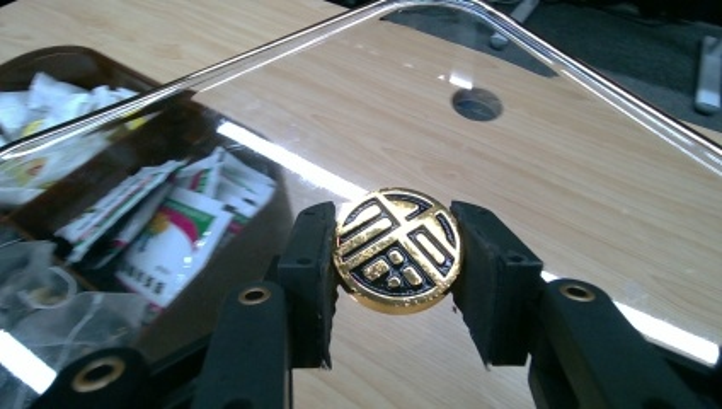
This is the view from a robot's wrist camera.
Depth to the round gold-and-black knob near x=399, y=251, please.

89 mm

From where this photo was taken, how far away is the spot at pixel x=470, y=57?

400 mm

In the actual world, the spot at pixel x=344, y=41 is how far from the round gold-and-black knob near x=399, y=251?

378 mm

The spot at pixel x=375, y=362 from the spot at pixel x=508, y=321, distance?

165 mm

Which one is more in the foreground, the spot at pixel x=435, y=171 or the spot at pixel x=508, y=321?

The spot at pixel x=508, y=321

